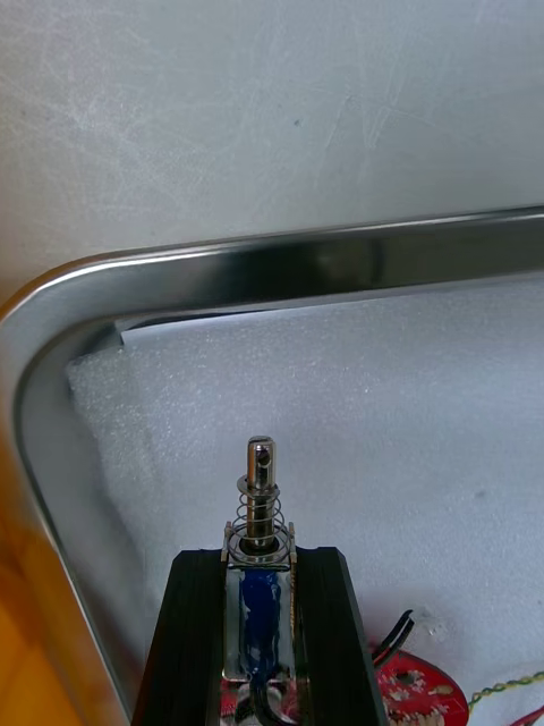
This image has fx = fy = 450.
**From this vantage point, how far off is the point at column 482, row 442 in cm? Say it as you would aloud.**
Thirteen centimetres.

**The point at column 278, row 171 — depth in cm? Say it as you would aloud.**
Ten centimetres.

**Checking: how far is the point at column 469, row 243 from my camera right now in cm? Say it as you would aloud.**
Eight centimetres.

